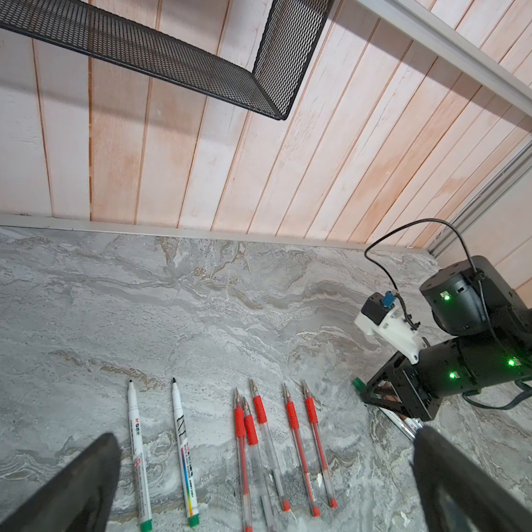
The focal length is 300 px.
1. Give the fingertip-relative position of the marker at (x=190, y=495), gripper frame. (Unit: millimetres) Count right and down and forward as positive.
[-70, 218, 107]
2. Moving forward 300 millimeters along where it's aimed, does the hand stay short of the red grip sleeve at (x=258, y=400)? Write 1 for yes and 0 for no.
0
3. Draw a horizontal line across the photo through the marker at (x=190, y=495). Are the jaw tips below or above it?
above
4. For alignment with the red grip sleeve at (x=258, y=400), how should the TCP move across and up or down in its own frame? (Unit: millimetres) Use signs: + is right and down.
[-6, 211]
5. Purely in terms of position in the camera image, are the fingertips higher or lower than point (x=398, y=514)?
higher
